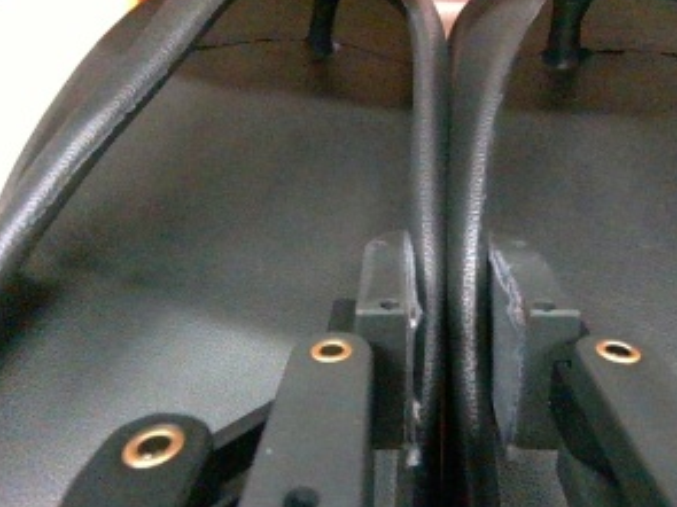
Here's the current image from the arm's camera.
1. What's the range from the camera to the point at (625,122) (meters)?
0.164 m
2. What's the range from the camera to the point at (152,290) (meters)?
0.128 m
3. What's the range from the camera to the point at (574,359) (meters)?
0.064 m
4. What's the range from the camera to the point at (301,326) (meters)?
0.117 m
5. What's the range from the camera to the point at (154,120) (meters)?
0.179 m
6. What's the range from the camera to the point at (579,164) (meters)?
0.156 m
